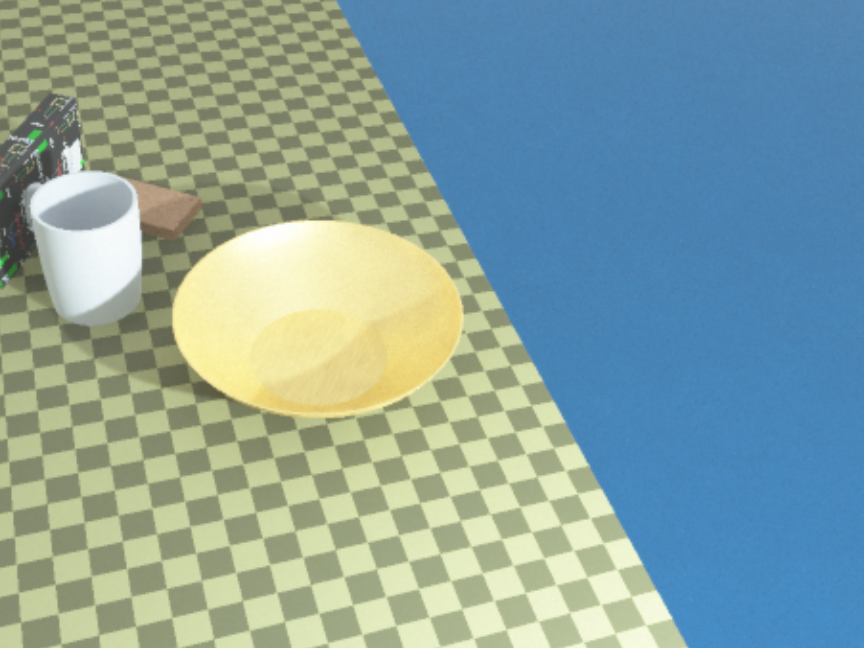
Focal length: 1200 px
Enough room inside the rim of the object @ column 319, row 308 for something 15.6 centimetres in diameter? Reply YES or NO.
YES.
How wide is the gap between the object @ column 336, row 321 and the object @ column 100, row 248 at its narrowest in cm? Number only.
5.0
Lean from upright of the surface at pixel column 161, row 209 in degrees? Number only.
90
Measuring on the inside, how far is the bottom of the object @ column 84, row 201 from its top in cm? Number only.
9.7
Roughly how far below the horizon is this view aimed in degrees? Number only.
43
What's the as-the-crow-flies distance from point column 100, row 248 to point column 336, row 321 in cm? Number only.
20.0
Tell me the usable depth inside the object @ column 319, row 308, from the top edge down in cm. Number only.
5.1
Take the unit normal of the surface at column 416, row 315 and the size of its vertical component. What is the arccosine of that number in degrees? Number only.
39
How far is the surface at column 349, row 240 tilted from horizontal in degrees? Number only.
49
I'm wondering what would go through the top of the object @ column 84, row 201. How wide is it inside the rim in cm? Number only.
7.6
